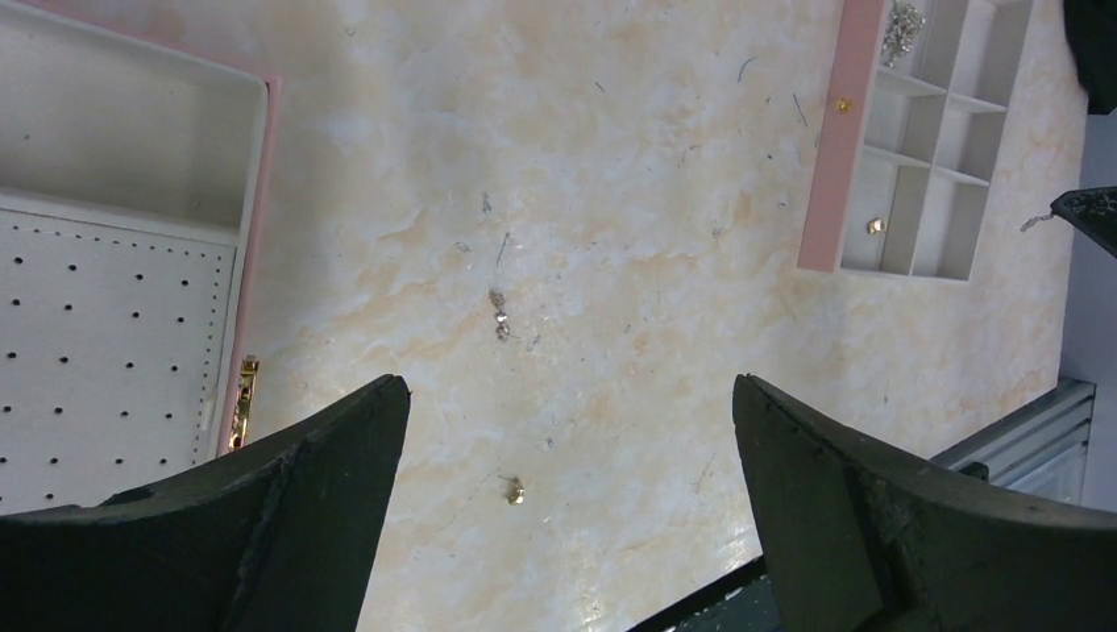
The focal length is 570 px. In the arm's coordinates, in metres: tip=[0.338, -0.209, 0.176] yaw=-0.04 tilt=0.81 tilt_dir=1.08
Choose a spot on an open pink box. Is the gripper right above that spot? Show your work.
Open pink box: at (132, 263)
Spot straight below the gripper: (436, 308)
Error right in the picture ≈ -0.110 m
Error up in the picture ≈ 0.031 m
Picture right, in the arm's axes = (cos(yaw), sin(yaw)) = (cos(-0.04), sin(-0.04)) = (0.999, -0.040)
Picture up, in the arm's axes = (-sin(yaw), cos(yaw)) = (0.040, 0.999)
Move = error right × picture right + error up × picture up = -0.110 × (0.999, -0.040) + 0.031 × (0.040, 0.999) = (-0.109, 0.035) m
New position = tip + move = (0.338, -0.209) + (-0.109, 0.035) = (0.229, -0.174) m
Distance to move = √((-0.109)² + 0.035²) = 0.114 m
Lined up (within 0.02 m)? 0.114 ≥ 0.02, so no
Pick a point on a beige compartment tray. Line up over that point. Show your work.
Beige compartment tray: at (942, 211)
Spot straight below the gripper: (436, 308)
Error right in the picture ≈ 0.413 m
Error up in the picture ≈ 0.057 m
Picture right, in the arm's axes = (cos(yaw), sin(yaw)) = (cos(-0.04), sin(-0.04)) = (0.999, -0.040)
Picture up, in the arm's axes = (-sin(yaw), cos(yaw)) = (0.040, 0.999)
Move = error right × picture right + error up × picture up = 0.413 × (0.999, -0.040) + 0.057 × (0.040, 0.999) = (0.415, 0.040) m
New position = tip + move = (0.338, -0.209) + (0.415, 0.040) = (0.753, -0.169) m
Distance to move = √(0.415² + 0.040²) = 0.417 m
Already lined up (within 0.02 m)? 0.417 ≥ 0.02, so no
